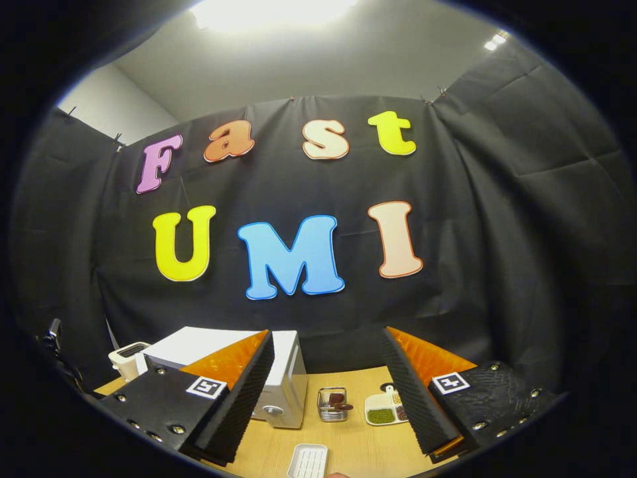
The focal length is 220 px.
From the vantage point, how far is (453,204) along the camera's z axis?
71.2 cm

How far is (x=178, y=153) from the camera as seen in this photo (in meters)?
0.75

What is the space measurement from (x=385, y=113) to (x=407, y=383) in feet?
3.62

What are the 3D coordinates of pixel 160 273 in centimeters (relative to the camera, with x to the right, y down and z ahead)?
(-63.9, 15.0, 67.0)

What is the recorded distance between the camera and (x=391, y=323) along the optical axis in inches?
26.08

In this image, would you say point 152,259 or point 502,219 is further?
point 152,259

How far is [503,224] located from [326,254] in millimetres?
646

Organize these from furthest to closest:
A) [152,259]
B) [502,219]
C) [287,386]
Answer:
[152,259] > [502,219] > [287,386]

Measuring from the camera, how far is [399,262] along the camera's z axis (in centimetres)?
70.2

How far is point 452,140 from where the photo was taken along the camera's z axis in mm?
731

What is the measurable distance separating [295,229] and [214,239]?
11.85 inches

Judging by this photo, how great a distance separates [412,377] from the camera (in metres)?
0.07

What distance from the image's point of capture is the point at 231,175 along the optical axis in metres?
0.74

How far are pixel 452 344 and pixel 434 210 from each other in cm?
61.5

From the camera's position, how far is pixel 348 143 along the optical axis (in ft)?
2.58

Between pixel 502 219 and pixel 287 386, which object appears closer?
pixel 287 386

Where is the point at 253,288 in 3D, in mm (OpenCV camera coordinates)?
(-222, 190, 682)

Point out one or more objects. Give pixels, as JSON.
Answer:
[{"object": "tan wooden table", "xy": [356, 451]}]
